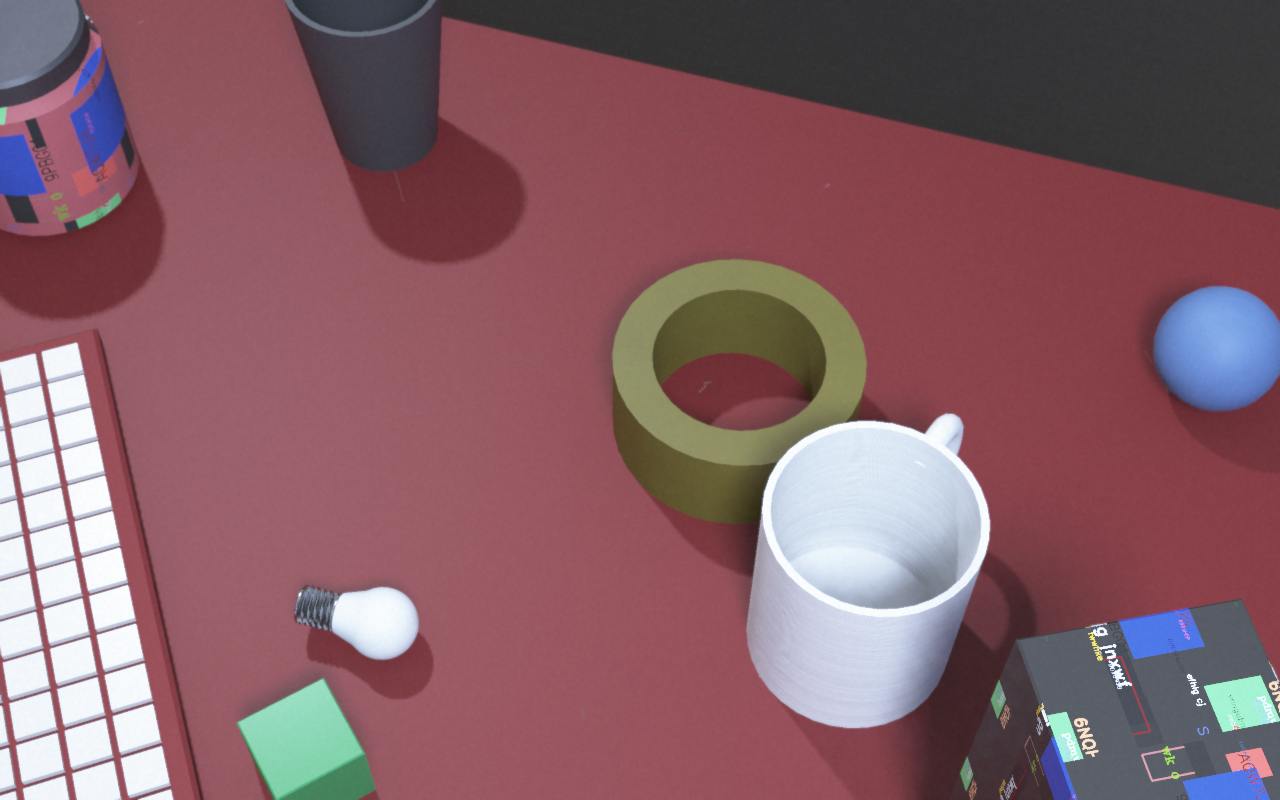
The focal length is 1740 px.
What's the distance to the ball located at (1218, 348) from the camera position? About 0.762 m.
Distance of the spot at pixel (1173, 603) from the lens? About 0.747 m.
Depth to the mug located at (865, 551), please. About 0.755 m.
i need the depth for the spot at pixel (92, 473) About 0.758 m.
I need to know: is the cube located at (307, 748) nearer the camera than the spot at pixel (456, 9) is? Yes.
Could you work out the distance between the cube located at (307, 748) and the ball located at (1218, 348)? About 0.422 m.
